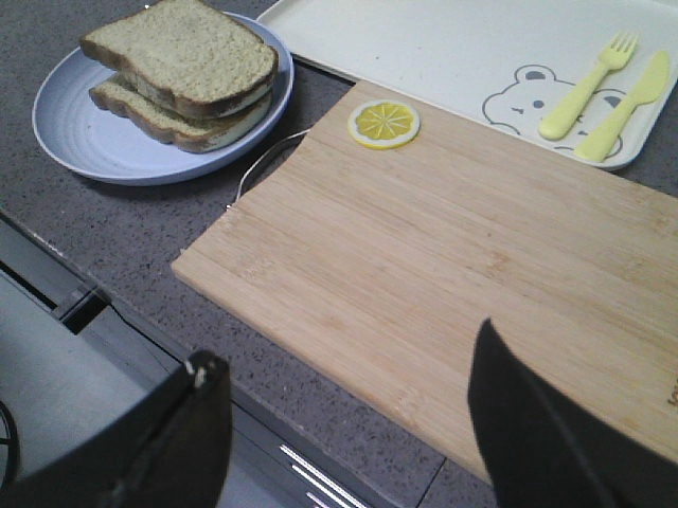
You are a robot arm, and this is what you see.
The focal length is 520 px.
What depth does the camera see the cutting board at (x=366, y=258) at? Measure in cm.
35.3 cm
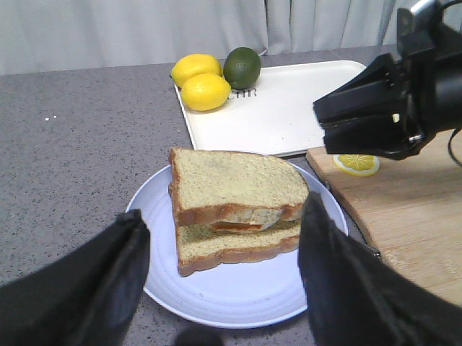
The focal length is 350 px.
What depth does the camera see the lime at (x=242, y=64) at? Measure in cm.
60.3 cm
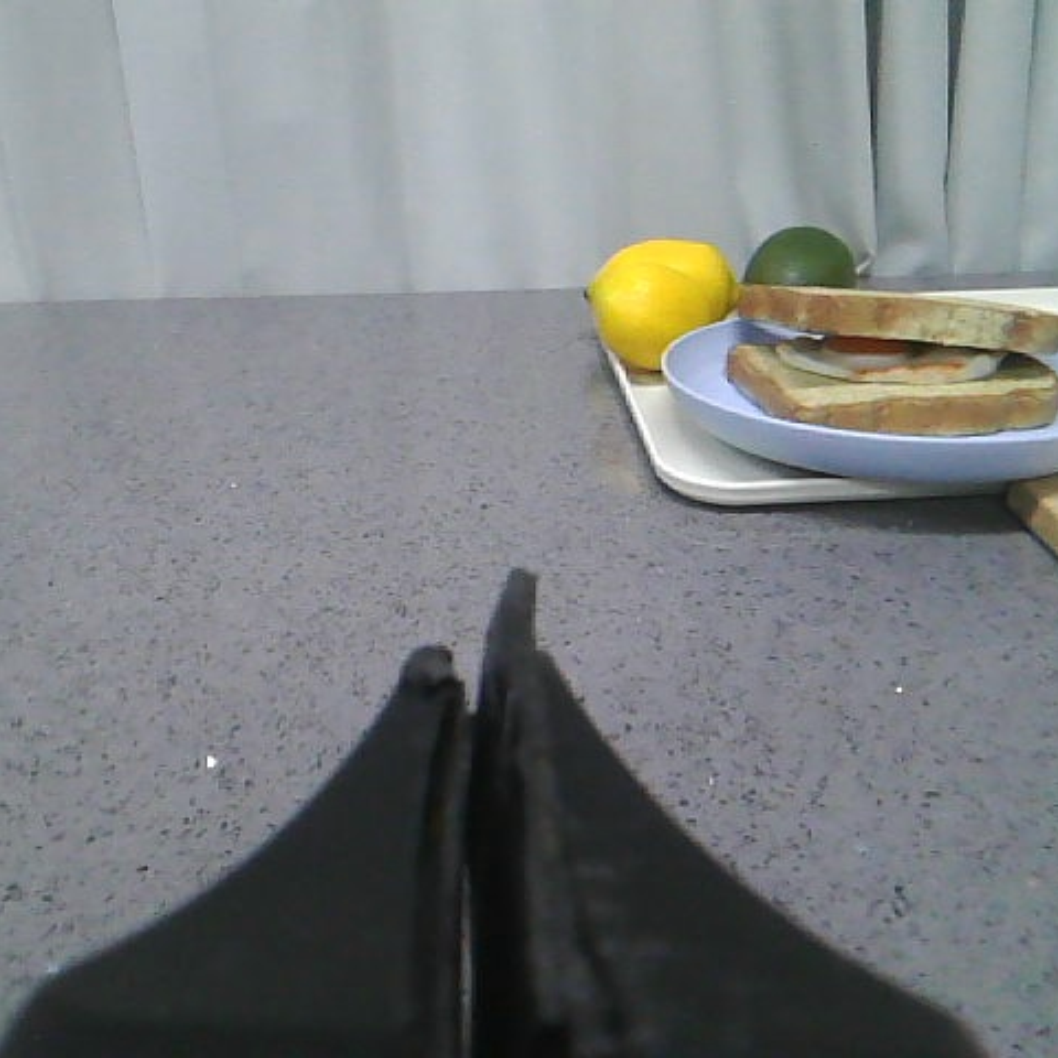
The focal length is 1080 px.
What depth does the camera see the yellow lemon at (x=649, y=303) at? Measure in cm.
59.5 cm
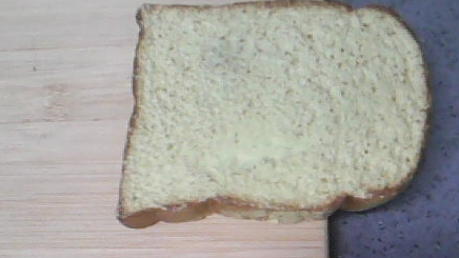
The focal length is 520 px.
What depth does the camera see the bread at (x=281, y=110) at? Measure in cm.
24.3 cm
